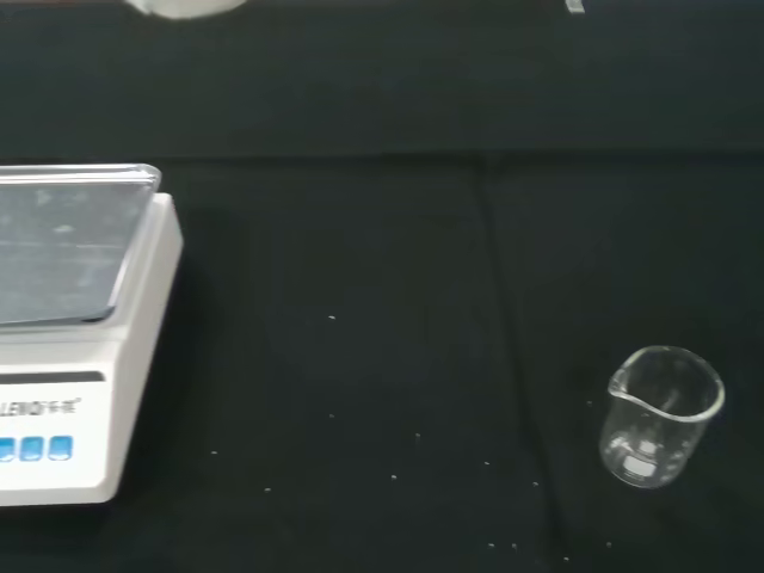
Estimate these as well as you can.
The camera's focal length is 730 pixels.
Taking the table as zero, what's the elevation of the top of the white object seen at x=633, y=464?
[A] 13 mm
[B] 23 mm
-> B
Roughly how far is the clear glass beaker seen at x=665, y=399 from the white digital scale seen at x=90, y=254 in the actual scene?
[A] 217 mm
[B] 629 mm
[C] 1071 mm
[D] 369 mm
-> D
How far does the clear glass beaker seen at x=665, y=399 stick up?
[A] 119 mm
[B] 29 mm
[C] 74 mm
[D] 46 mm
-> C
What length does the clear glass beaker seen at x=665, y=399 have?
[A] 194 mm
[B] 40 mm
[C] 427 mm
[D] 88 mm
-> D
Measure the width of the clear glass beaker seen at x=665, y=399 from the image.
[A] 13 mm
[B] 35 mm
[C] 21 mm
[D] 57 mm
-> D
